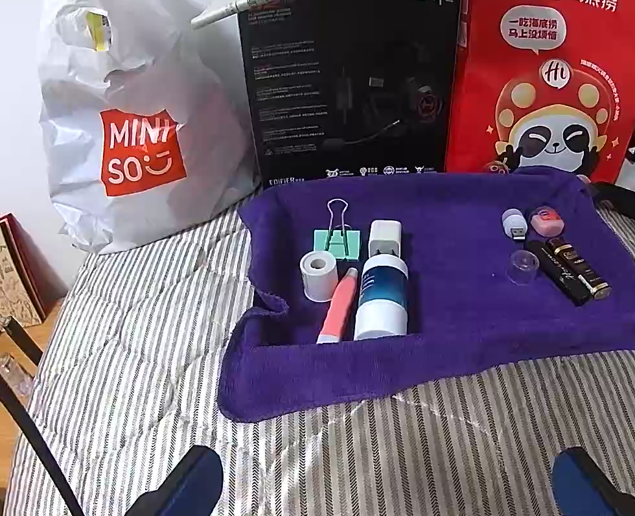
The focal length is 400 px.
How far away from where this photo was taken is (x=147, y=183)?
0.355m

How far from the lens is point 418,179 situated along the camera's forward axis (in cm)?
39.2

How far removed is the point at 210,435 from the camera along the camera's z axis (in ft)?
0.815

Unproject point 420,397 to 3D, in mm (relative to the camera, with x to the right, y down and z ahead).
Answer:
(69, 93, 249)

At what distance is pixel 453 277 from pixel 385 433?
0.150 metres

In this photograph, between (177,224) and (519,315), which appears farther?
(177,224)

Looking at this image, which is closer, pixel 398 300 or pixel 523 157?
pixel 398 300

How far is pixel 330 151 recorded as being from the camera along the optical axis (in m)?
0.426

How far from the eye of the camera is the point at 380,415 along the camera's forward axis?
244 millimetres

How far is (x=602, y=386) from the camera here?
9.00 inches

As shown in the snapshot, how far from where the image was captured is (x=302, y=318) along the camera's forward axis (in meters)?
0.309

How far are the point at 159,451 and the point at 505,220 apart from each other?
0.358 m

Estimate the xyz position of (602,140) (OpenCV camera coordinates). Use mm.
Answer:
(322, -158, 369)

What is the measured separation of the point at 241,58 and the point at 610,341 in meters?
0.426

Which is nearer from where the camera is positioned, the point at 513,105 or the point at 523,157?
the point at 513,105

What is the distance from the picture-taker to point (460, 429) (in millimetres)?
226

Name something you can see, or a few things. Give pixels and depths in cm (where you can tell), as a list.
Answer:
- red paper bag (556, 81): 33.5 cm
- white charger (385, 236): 33.4 cm
- blue-white bottle (383, 296): 27.1 cm
- pink tube (337, 314): 29.2 cm
- clear cap (522, 267)
- black box (349, 87): 37.9 cm

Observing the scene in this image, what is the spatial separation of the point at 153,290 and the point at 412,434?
0.275 m
